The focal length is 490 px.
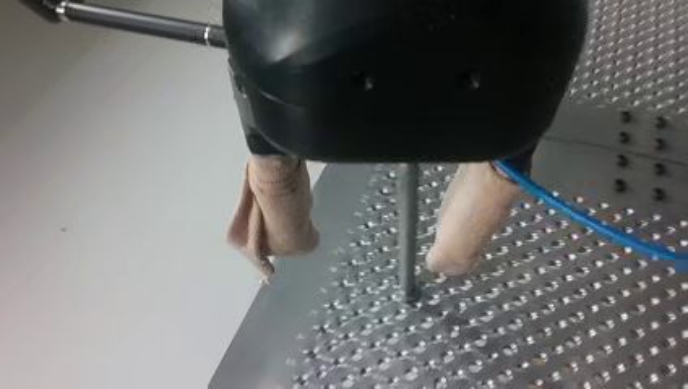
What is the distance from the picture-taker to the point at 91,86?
1423 mm

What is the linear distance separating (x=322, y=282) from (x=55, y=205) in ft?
3.12

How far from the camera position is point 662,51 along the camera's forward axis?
1.735 feet

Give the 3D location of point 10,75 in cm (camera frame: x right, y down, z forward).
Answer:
(-102.8, -40.8, 149.2)

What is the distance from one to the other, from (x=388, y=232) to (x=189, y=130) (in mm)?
982

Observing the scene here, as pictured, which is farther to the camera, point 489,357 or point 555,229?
point 555,229

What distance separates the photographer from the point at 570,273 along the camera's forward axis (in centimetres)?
38.1

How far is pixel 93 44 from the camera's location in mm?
1560

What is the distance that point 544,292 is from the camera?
14.67 inches

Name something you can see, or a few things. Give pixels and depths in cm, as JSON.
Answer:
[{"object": "upright post", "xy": [409, 235], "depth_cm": 31.0}]

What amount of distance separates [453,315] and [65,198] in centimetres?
104.7

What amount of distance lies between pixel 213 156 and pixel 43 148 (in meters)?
0.47

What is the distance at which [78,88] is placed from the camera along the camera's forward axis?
1.43 meters

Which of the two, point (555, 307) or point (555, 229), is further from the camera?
point (555, 229)

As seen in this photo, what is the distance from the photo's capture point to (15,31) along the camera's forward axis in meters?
1.65

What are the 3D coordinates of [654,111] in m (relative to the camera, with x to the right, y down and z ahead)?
(0.294, -0.095, 0.477)

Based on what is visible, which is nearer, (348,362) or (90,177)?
(348,362)

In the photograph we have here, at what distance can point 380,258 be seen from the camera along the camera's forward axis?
402 millimetres
